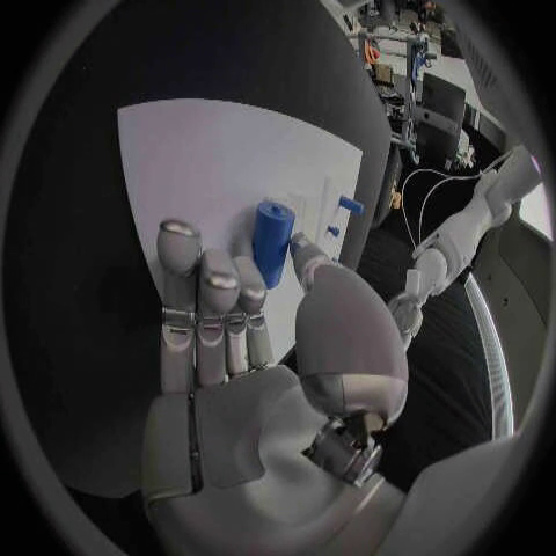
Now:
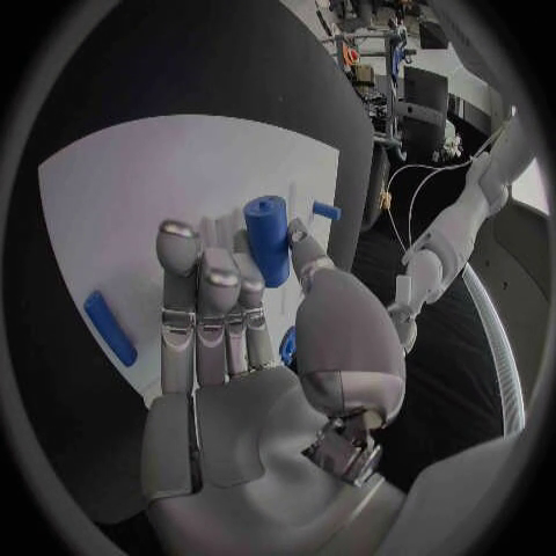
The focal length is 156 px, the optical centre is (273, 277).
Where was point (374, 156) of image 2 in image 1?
[389, 157]
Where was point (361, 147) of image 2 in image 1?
[380, 148]
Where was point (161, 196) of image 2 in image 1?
[234, 171]
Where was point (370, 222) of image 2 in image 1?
[379, 220]
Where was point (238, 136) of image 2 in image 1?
[293, 132]
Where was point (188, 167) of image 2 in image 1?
[256, 151]
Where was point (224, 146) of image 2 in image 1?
[283, 139]
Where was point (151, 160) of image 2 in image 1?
[228, 138]
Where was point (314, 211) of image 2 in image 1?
[340, 204]
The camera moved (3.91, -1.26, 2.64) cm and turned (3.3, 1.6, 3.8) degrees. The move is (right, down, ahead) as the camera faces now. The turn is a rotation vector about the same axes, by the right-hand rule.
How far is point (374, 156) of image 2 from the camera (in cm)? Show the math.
Same point in image 1: (389, 157)
Lens distortion: too large to triangulate
Depth by eye: about 101.5 cm
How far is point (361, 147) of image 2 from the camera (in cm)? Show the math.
Same point in image 1: (380, 148)
Lens distortion: too large to triangulate
Depth by eye: about 36.4 cm
